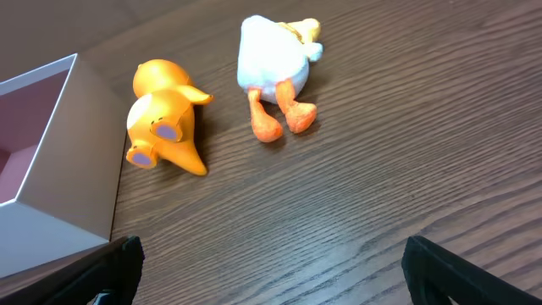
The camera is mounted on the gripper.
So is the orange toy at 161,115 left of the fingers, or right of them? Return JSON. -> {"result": "left"}
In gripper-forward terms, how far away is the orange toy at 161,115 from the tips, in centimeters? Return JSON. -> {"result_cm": 15.7}
